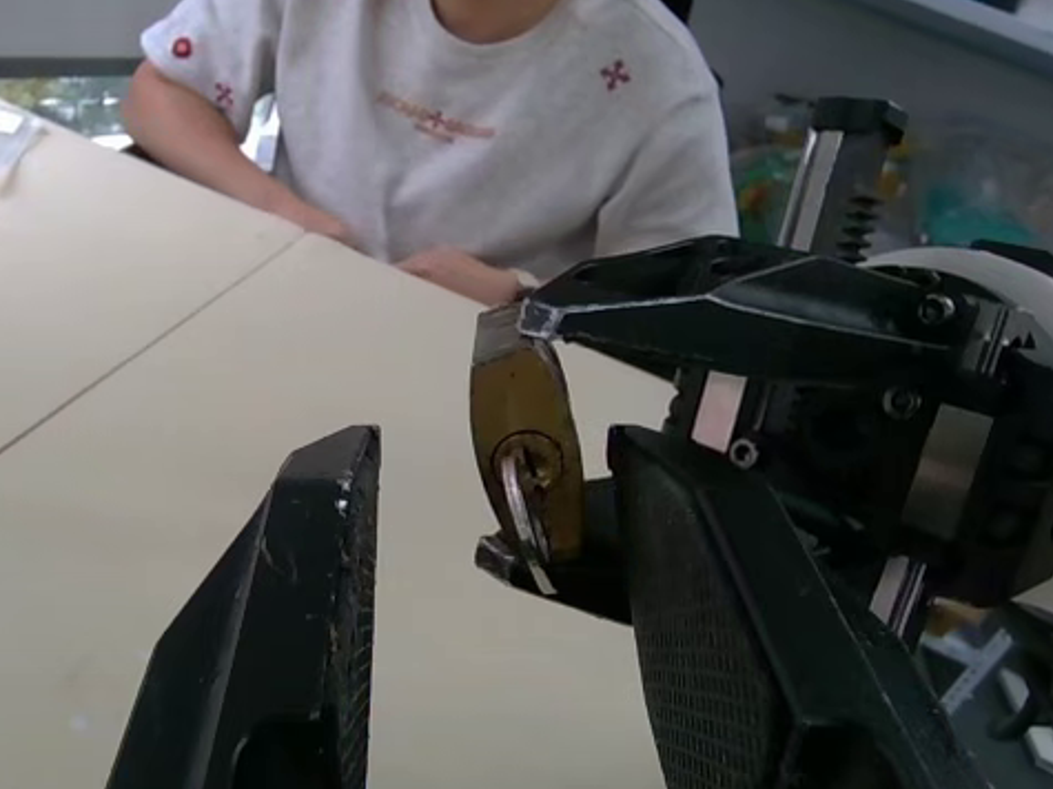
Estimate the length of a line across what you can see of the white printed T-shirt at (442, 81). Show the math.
Physical size ≈ 56.5 cm
Endpoints: (146, 49), (718, 112)
Size in pixels = sqrt((718 - 146)^2 + (112 - 49)^2) = 575 px
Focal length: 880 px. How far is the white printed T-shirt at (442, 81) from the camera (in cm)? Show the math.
Distance from the camera = focal length * physical size / size in pixels = 880 * 56.5 / 575 = 86.5 cm
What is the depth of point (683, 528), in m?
0.077
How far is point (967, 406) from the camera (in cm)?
12.2
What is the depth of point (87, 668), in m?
0.280
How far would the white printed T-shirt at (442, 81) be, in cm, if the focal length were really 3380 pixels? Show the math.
Distance from the camera = focal length * physical size / size in pixels = 3380 * 56.5 / 575 = 332.1 cm
